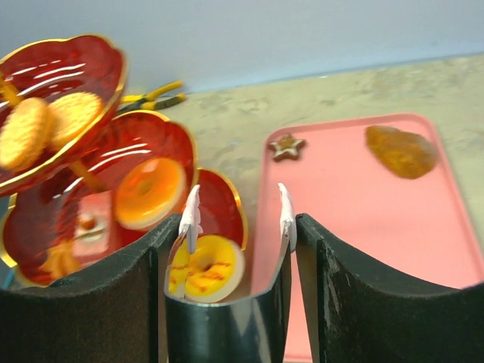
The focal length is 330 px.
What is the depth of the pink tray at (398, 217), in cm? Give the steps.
Physical size ≈ 22.4 cm
Edge pixels: (259, 205), (461, 200)
Apparent size = sqrt((461 - 259)^2 + (205 - 200)^2) = 202 px
Distance from the camera = focal length * physical size / apparent size = 330 * 22.4 / 202 = 36.6 cm
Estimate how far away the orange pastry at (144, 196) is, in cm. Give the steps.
Physical size ≈ 6.9 cm
Edge pixels: (115, 215), (184, 171)
Apparent size = sqrt((184 - 115)^2 + (215 - 171)^2) = 82 px
Distance from the camera = focal length * physical size / apparent size = 330 * 6.9 / 82 = 27.8 cm
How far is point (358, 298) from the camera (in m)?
0.069
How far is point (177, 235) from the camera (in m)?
0.127
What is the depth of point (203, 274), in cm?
30.8
